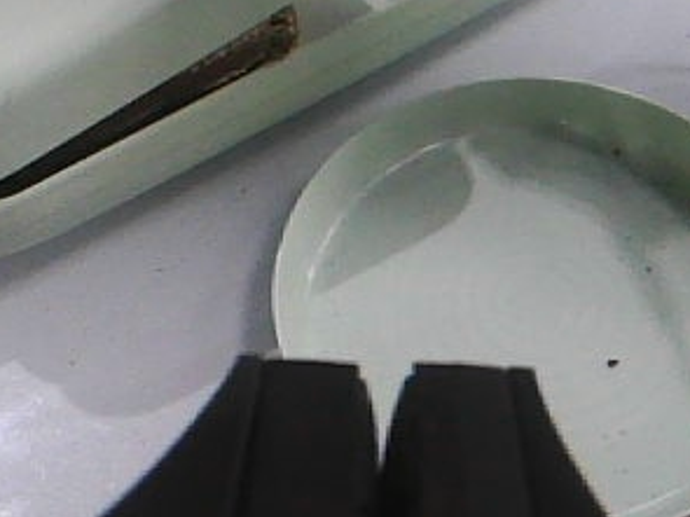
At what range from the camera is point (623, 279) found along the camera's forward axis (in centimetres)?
40.9

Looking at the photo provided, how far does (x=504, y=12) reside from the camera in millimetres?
491

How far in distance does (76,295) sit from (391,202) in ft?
0.398

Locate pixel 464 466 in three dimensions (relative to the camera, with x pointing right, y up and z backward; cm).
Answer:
(1.0, -1.7, -9.5)

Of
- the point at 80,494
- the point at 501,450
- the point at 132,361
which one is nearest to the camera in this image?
the point at 501,450

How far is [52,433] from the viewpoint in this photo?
1.302 ft

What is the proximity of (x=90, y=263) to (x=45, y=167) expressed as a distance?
5.9 cm

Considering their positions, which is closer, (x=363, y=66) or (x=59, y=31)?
(x=59, y=31)

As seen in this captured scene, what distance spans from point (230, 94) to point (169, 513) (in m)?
0.325

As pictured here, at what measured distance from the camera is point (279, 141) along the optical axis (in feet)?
1.508

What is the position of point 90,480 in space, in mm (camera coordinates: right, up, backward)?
(-83, -72, -387)

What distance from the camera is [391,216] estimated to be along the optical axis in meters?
0.429

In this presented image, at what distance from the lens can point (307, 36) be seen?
0.412m

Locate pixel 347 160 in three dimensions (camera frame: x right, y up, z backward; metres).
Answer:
(0.001, 0.037, -0.429)

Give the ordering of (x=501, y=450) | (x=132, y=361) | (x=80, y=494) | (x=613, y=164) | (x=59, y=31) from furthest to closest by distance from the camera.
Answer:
(x=613, y=164), (x=132, y=361), (x=80, y=494), (x=59, y=31), (x=501, y=450)

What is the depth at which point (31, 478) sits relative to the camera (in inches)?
15.30

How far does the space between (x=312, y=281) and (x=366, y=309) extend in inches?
0.88

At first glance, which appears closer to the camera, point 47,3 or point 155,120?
point 47,3

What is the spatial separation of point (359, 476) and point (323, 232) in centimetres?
32.9

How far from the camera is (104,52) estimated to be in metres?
0.360

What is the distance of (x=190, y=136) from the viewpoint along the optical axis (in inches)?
16.04

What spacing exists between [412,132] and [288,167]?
51mm

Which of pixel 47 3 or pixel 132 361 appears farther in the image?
pixel 132 361
